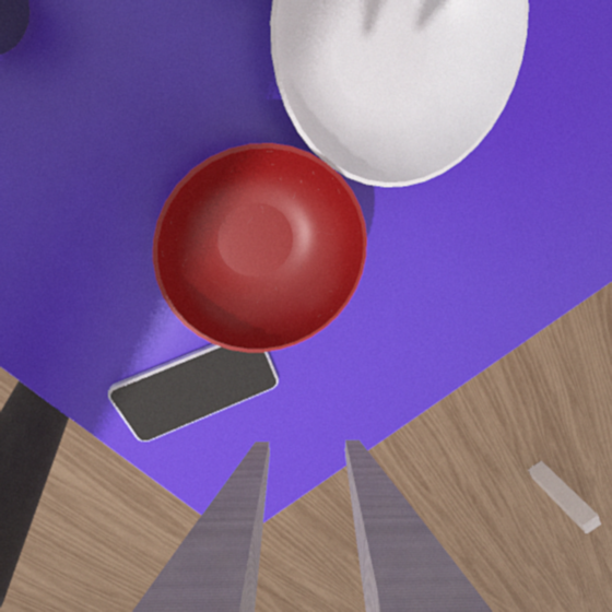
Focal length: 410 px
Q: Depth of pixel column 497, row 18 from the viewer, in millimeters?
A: 297 mm.
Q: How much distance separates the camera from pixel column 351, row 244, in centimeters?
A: 33.1 cm.
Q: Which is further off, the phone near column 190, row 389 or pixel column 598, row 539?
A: Pixel column 598, row 539.
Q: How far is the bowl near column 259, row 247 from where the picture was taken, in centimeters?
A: 34.7 cm.
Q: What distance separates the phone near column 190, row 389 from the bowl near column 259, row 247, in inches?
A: 5.8 in.
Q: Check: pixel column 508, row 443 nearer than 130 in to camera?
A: Yes.
